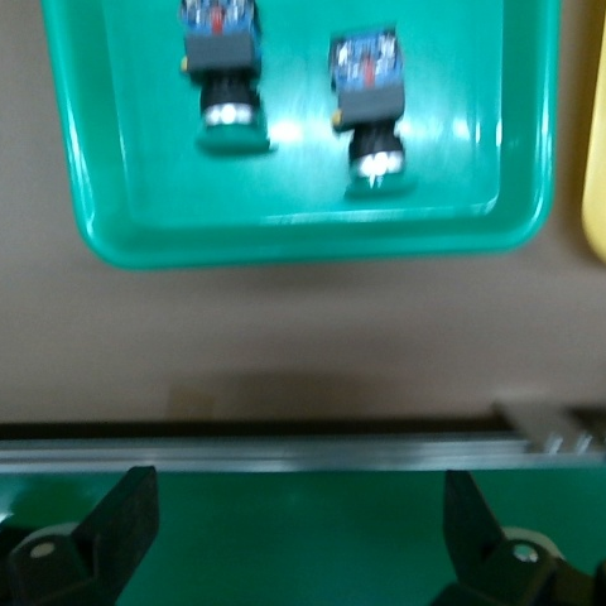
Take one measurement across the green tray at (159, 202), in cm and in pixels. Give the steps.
Physical span ≈ 24.9 cm
Opposite edges: (65, 134), (553, 134)
Apparent span = 553 - 65 = 488 px
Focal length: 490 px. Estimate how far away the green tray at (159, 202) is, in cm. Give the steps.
Depth = focal length * physical span / apparent span = 490 * 24.9 / 488 = 25.0 cm
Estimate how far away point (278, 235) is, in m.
0.269
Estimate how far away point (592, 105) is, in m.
0.243
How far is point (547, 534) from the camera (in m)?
0.243
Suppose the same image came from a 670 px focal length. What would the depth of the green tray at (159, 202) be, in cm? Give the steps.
Depth = focal length * physical span / apparent span = 670 * 24.9 / 488 = 34.2 cm
